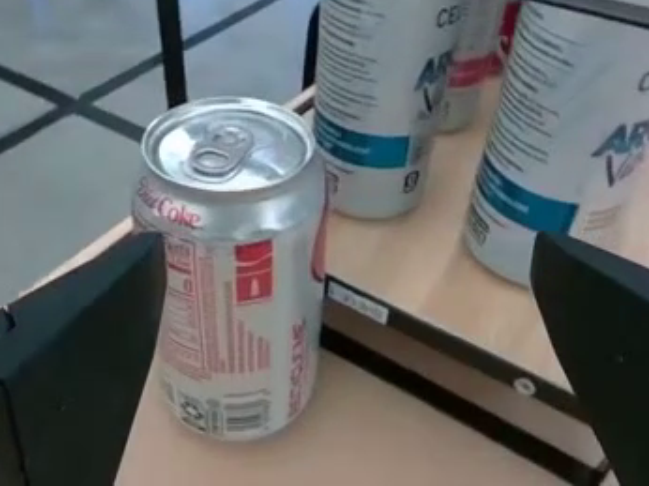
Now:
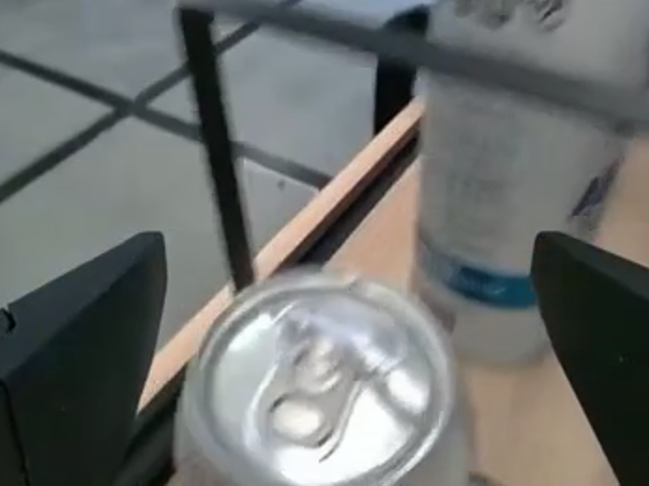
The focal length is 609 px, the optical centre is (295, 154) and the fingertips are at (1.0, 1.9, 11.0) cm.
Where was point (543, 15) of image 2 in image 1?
out of view
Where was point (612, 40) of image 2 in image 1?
out of view
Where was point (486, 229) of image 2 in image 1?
[357, 99]
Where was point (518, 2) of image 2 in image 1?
out of view
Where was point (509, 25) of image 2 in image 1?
out of view
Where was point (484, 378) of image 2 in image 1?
[354, 227]
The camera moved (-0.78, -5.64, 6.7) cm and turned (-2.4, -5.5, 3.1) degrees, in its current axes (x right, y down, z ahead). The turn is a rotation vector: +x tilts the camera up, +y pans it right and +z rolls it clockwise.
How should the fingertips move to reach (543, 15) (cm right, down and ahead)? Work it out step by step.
In image 1: out of view, so can't triangulate
Depth ≈ 13.5 cm
Right of the camera = (x - centre x) × depth / focal length = (543 - 295) × 13.5 / 609 = 5.5 cm
Down from the camera = (y - centre y) × depth / focal length = (15 - 154) × 13.5 / 609 = -3.1 cm
From the fingertips = (right, down, depth) - fingertips = (5.5, -3.1, 13.5) - (1.0, 1.9, 11.0) = (4.5, -5.0, 2.5) cm
Would the fingertips close on that exact spot? no
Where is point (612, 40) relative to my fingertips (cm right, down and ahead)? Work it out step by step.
In image 1: out of view, so can't triangulate
Depth ≈ 13.6 cm
Right of the camera = (x - centre x) × depth / focal length = (612 - 295) × 13.6 / 609 = 7.1 cm
Down from the camera = (y - centre y) × depth / focal length = (40 - 154) × 13.6 / 609 = -2.5 cm
From the fingertips = (right, down, depth) - fingertips = (7.1, -2.5, 13.6) - (1.0, 1.9, 11.0) = (6.1, -4.4, 2.6) cm
Would the fingertips close on that exact spot? no
